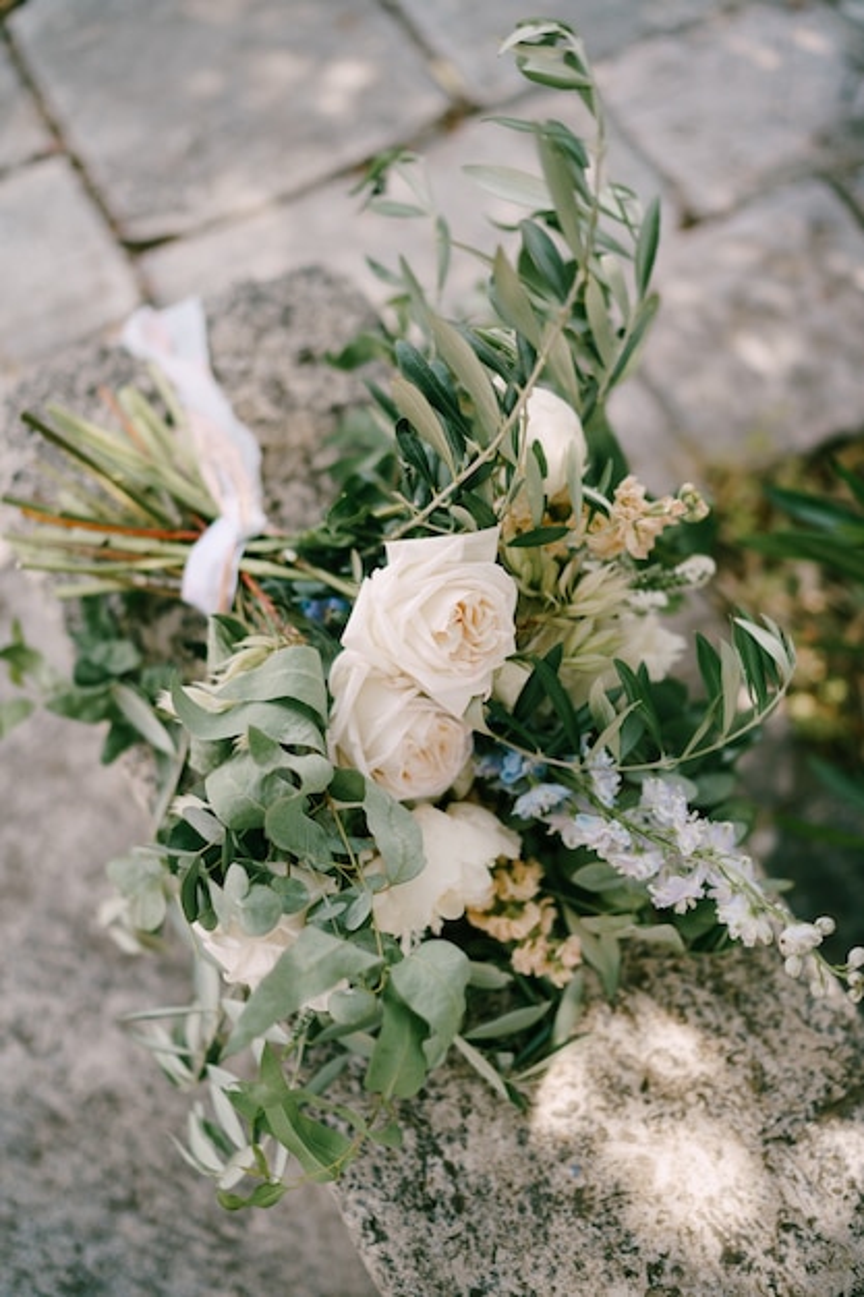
Let's figure out how wide the white rose at pixel (438,616) is. (Unit: centimeters) Return JSON. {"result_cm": 8.1}
The length of the green leaf at pixel (299,983) is what (centimeters)? Return JSON. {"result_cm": 7.8}
How far apart are the green leaf at pixel (299,983) and the white rose at pixel (438,616) in real space, point to point (centimeters)? Return JSON. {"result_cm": 18.9}
Please tell me the depth of the white rose at pixel (438,616) as seen from the camera. (Unit: centimeters) Return JSON. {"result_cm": 85.7}
